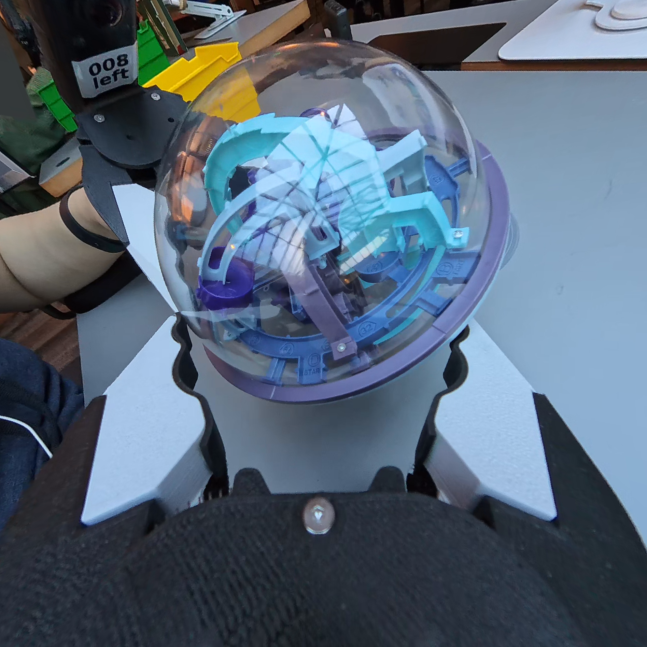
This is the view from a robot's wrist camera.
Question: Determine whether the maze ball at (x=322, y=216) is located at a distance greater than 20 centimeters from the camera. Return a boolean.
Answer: False

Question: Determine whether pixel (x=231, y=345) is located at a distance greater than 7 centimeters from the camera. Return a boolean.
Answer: True

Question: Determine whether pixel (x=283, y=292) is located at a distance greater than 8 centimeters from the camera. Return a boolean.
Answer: True

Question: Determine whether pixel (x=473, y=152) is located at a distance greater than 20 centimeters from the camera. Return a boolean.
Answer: False

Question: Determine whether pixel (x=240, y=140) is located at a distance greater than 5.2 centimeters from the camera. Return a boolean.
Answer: True

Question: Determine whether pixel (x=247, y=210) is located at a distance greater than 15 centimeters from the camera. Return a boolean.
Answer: False

